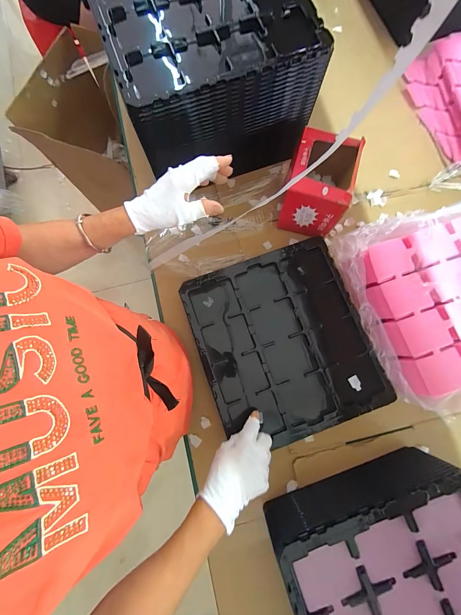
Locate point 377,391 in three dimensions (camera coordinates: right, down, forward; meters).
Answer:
(0.289, 0.164, 0.479)

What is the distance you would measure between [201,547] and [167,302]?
0.43 m

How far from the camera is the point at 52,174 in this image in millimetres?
1569

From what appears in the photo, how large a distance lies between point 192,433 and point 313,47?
0.74m

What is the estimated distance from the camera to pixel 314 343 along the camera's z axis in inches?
19.65

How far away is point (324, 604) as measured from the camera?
366mm

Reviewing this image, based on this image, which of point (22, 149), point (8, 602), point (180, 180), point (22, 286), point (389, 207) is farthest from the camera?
point (22, 149)

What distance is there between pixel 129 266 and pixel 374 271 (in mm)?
1272

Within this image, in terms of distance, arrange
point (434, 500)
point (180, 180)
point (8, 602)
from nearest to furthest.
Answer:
point (8, 602) < point (180, 180) < point (434, 500)

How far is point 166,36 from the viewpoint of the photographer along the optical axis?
0.42 metres

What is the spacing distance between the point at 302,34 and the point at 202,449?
2.616ft

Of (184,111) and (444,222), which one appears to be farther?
(444,222)

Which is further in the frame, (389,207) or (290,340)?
(389,207)

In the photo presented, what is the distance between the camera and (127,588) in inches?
11.41

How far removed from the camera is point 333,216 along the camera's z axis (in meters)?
0.51

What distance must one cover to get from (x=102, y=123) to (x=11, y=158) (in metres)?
0.94

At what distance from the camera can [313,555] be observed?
37.8 centimetres

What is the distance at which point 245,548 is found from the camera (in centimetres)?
48.6

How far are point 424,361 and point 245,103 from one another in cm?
60.5

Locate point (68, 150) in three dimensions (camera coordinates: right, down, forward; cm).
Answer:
(-51.5, -49.7, 77.4)

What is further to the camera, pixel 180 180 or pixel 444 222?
pixel 444 222

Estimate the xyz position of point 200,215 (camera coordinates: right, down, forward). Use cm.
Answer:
(-4.5, -13.5, 35.8)

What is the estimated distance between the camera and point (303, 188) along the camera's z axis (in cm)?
46.0
